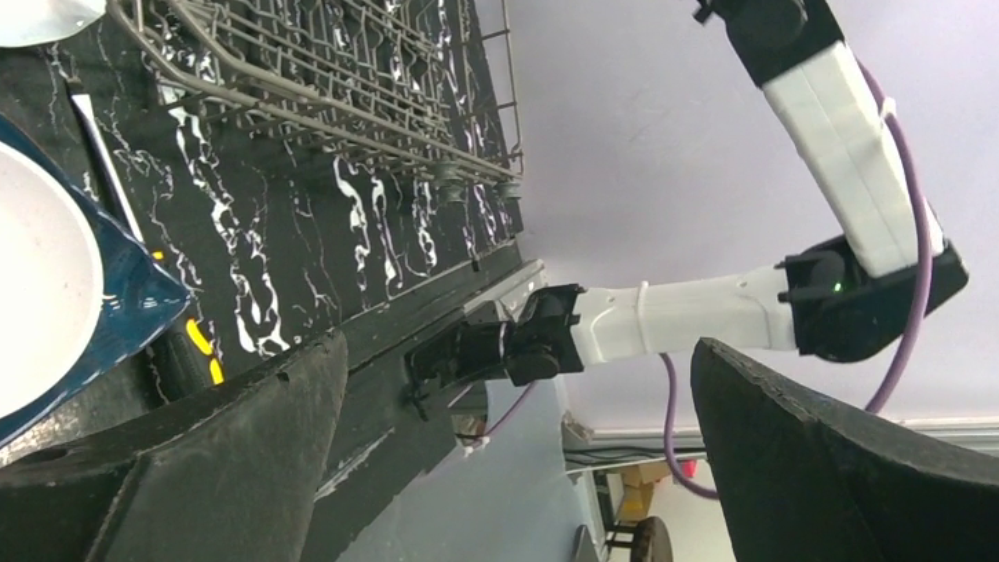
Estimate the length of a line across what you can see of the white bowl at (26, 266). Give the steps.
Physical span ≈ 9.6 cm
Opposite edges: (27, 159), (27, 404)
Span in pixels = 404 - 159 = 245 px
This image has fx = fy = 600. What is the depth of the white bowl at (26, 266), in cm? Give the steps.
Depth = focal length × physical span / span in pixels = 600 × 9.6 / 245 = 23.5 cm
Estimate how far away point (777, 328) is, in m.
0.488
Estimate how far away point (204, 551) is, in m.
0.084
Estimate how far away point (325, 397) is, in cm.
13.4
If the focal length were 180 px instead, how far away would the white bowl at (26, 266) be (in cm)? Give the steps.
Depth = focal length × physical span / span in pixels = 180 × 9.6 / 245 = 7.1 cm
